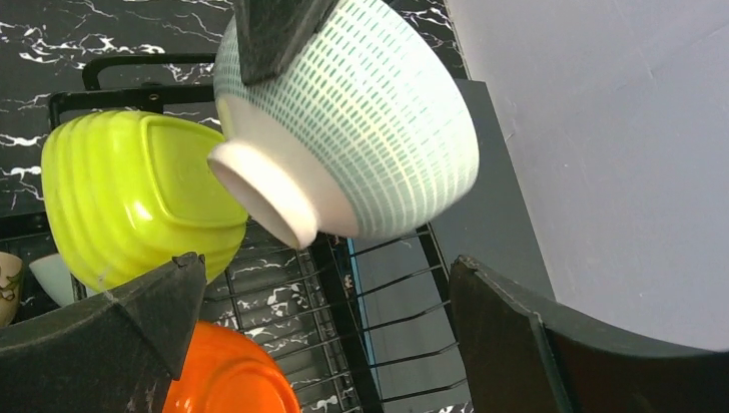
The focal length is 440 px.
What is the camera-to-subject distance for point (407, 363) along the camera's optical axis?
46.7 centimetres

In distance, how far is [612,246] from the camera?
22.39 inches

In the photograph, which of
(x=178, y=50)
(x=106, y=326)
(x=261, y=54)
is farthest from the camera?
(x=178, y=50)

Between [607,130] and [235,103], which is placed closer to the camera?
[235,103]

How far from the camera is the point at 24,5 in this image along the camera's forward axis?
47.7 cm

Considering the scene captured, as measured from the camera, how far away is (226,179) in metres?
0.156

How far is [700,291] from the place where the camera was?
482 millimetres

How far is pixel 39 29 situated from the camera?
473 mm

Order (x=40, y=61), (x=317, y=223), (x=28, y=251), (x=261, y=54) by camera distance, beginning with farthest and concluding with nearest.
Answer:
1. (x=40, y=61)
2. (x=28, y=251)
3. (x=317, y=223)
4. (x=261, y=54)

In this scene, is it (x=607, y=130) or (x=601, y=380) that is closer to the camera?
(x=601, y=380)

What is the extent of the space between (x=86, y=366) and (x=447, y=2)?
887 millimetres

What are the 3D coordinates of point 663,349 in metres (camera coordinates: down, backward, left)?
(0.023, -0.070, -0.047)

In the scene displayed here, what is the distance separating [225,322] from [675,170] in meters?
0.525

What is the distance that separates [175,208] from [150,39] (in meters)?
0.429

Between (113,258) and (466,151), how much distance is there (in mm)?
157

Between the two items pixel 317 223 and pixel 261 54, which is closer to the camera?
pixel 261 54

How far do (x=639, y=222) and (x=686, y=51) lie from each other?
7.76 inches

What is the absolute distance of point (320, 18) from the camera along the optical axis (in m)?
0.117

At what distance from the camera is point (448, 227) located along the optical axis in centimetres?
56.0

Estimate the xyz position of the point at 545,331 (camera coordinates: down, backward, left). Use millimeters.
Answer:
(23, -82, -34)

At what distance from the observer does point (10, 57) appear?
44.9cm

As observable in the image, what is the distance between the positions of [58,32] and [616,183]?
699mm

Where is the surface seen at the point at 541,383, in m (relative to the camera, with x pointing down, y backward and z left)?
(0.033, -0.082, -0.033)
